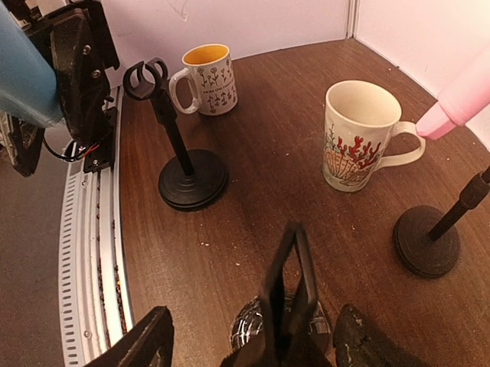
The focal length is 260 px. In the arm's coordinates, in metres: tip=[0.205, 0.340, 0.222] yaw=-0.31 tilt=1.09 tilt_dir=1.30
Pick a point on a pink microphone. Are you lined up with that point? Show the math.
Pink microphone: at (465, 97)
Where the gripper would land if lowered straight down: (268, 344)
Gap right in the picture ≈ 0.156 m
Gap up in the picture ≈ 0.112 m
Picture right, in the arm's axes = (cos(yaw), sin(yaw)) = (cos(-0.31), sin(-0.31)) = (0.952, -0.305)
Picture up, in the arm's axes = (-sin(yaw), cos(yaw)) = (0.305, 0.952)
Move = gap right × picture right + gap up × picture up = 0.156 × (0.952, -0.305) + 0.112 × (0.305, 0.952) = (0.183, 0.059) m
New position = tip + move = (0.205, 0.340) + (0.183, 0.059) = (0.388, 0.399) m
Distance to move = √(0.183² + 0.059²) = 0.192 m
Lined up (within 0.02 m)? 0.192 ≥ 0.02, so no
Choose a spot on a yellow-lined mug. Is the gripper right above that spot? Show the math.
Yellow-lined mug: at (208, 70)
Where the gripper would land if lowered straight down: (268, 344)
Gap right in the picture ≈ -0.074 m
Gap up in the picture ≈ 0.389 m
Picture right, in the arm's axes = (cos(yaw), sin(yaw)) = (cos(-0.31), sin(-0.31)) = (0.952, -0.305)
Picture up, in the arm's axes = (-sin(yaw), cos(yaw)) = (0.305, 0.952)
Move = gap right × picture right + gap up × picture up = -0.074 × (0.952, -0.305) + 0.389 × (0.305, 0.952) = (0.048, 0.393) m
New position = tip + move = (0.205, 0.340) + (0.048, 0.393) = (0.253, 0.733) m
Distance to move = √(0.048² + 0.393²) = 0.396 m
Lined up (within 0.02 m)? 0.396 ≥ 0.02, so no
